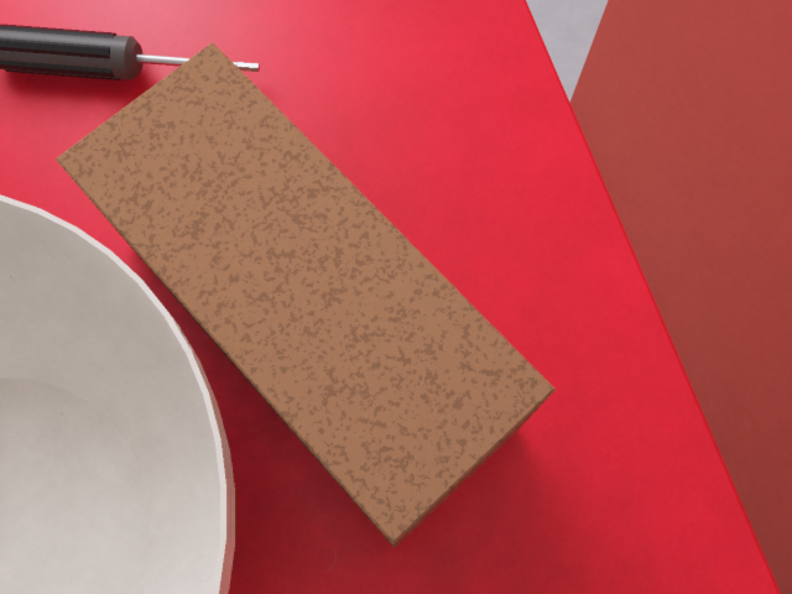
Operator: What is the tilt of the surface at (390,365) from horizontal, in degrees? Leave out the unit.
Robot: 0
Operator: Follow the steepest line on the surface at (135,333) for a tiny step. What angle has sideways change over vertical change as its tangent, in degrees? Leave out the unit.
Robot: 32
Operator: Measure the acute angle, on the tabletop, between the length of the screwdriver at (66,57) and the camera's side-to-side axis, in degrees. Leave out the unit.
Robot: 5
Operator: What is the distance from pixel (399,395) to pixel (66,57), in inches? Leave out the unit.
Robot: 9.8
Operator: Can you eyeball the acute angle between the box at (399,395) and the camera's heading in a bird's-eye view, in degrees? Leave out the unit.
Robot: 42
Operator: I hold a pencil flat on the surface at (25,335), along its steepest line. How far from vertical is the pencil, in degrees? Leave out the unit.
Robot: 45
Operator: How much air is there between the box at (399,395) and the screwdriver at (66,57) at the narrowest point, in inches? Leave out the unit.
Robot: 1.4
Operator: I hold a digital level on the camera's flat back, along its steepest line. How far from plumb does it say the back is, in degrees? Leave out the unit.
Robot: 72
